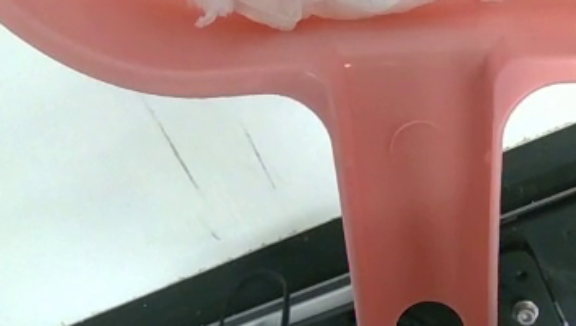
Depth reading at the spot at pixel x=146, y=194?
0.408 m
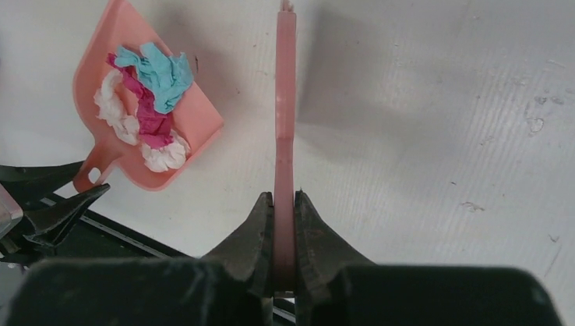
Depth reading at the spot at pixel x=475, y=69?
0.248 m
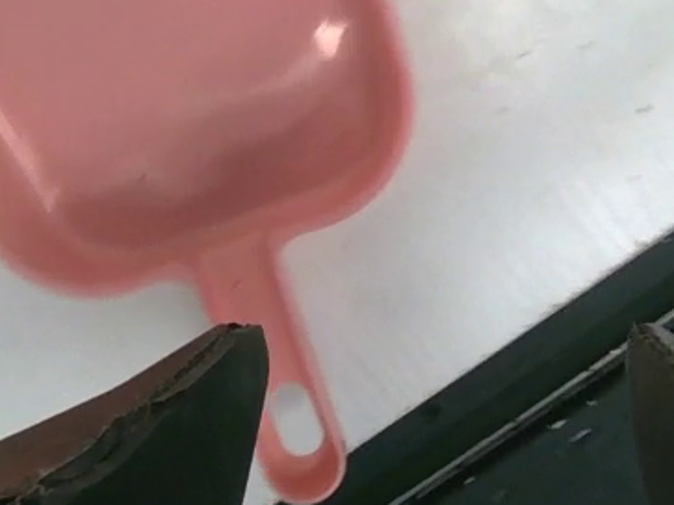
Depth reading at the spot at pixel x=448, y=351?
0.286 m
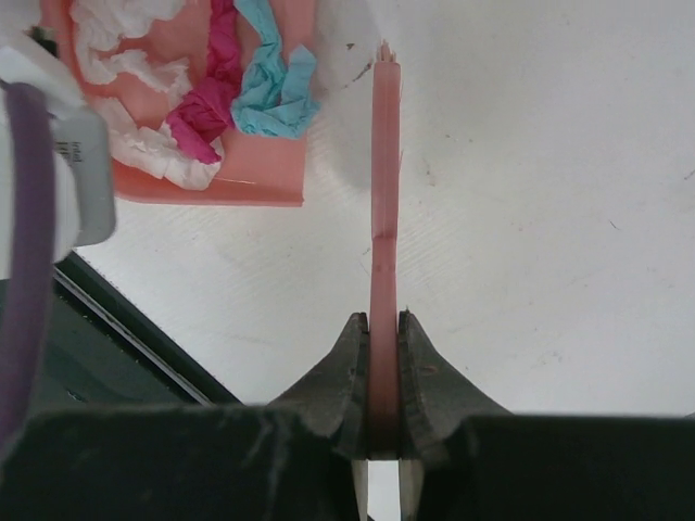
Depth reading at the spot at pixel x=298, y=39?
0.282 m
